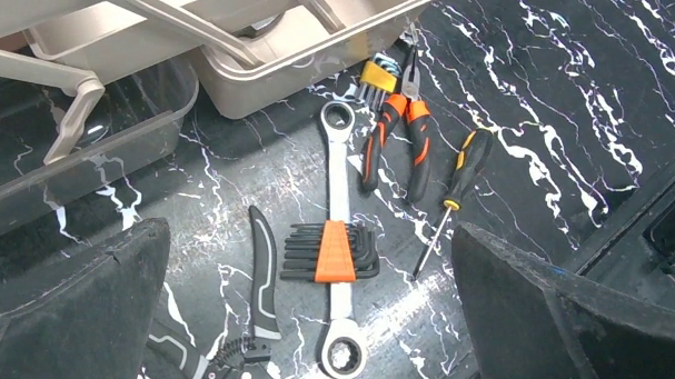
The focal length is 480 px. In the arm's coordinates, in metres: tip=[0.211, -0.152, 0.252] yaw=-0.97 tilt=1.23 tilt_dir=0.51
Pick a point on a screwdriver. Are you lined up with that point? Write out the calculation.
Screwdriver: pixel (476, 146)
Going straight down, the gripper lands at: (235, 297)
Error right in the picture ≈ 0.219 m
Error up in the picture ≈ 0.142 m
Picture right, in the arm's axes = (cos(yaw), sin(yaw)) = (cos(-0.97), sin(-0.97)) = (0.565, -0.825)
Picture up, in the arm's axes = (-sin(yaw), cos(yaw)) = (0.825, 0.565)
Move = error right · picture right + error up · picture up = 0.219 · (0.565, -0.825) + 0.142 · (0.825, 0.565) = (0.241, -0.100) m
Target = tip + move = (0.211, -0.152) + (0.241, -0.100) = (0.452, -0.252) m
Distance to move = √(0.241² + (-0.100)²) = 0.261 m
Lined up (within 0.02 m)? 0.261 ≥ 0.02, so no
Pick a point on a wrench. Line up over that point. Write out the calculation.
Wrench: pixel (346, 336)
Going straight down, the gripper lands at: (235, 297)
Error right in the picture ≈ 0.085 m
Error up in the picture ≈ -0.028 m
Picture right, in the arm's axes = (cos(yaw), sin(yaw)) = (cos(-0.97), sin(-0.97)) = (0.565, -0.825)
Picture up, in the arm's axes = (-sin(yaw), cos(yaw)) = (0.825, 0.565)
Move = error right · picture right + error up · picture up = 0.085 · (0.565, -0.825) + (-0.028) · (0.825, 0.565) = (0.025, -0.086) m
Target = tip + move = (0.211, -0.152) + (0.025, -0.086) = (0.236, -0.238) m
Distance to move = √(0.025² + (-0.086)²) = 0.090 m
Lined up already (within 0.02 m)? 0.090 ≥ 0.02, so no
